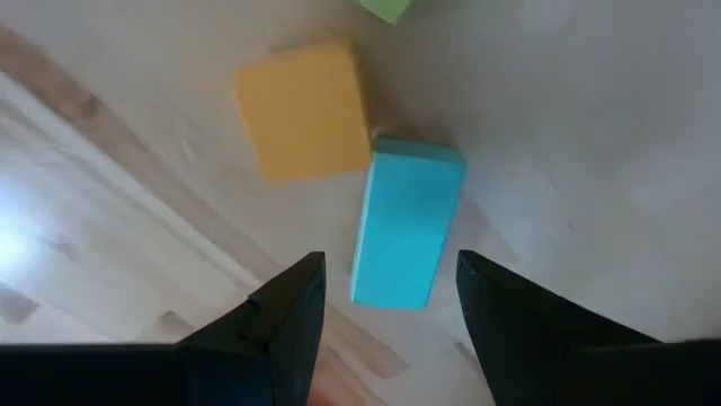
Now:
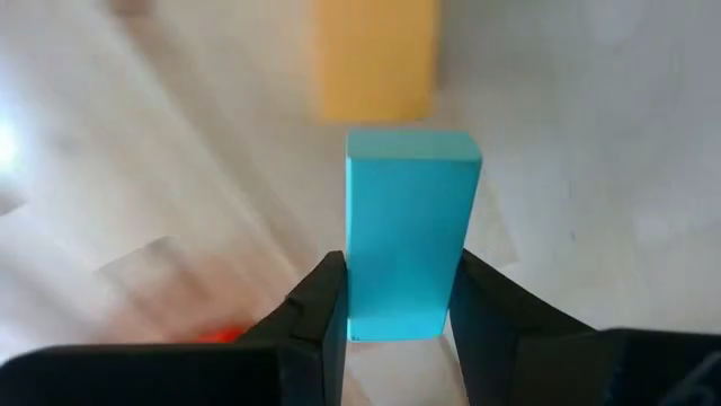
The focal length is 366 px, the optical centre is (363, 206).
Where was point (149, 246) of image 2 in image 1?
[157, 322]
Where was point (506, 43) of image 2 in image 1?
[436, 58]
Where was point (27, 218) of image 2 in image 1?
[44, 319]
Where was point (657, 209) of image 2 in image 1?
[644, 180]
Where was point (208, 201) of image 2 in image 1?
[199, 269]
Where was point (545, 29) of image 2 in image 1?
[471, 36]
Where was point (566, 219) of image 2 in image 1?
[551, 211]
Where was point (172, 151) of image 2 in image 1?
[154, 231]
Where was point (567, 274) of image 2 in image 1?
[570, 265]
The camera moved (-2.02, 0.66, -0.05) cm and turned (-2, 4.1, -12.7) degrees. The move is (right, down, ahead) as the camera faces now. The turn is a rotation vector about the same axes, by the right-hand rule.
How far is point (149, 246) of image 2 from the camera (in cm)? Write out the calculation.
Match in image 1: (157, 322)
Lens distortion: small
With the camera's turn undone = (157, 322) rotated by (2, -4.1, 12.7) degrees = (103, 261)
Parallax in x = 103 - 149 = -46 px
Pixels from centre = 103 - 363 = -260 px
Depth = (focal length × move right - pixels from centre × move ahead) / parallax = (366 × (-2.02) - (-260) × (-0.05)) / (-46) = (-739.32 - 13) / (-46) = -752.32 / (-46) = 16.4 cm
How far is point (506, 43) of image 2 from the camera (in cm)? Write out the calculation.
Match in image 1: (436, 58)
Lens distortion: small
With the camera's turn undone = (436, 58) rotated by (2, -4.1, 12.7) degrees = (442, 62)
Parallax in x = 442 - 506 = -64 px
Pixels from centre = 442 - 363 = 79 px
Depth = (focal length × move right - pixels from centre × move ahead) / parallax = (366 × (-2.02) - 79 × (-0.05)) / (-64) = (-739.32 - (-3.95)) / (-64) = -735.37 / (-64) = 11.5 cm
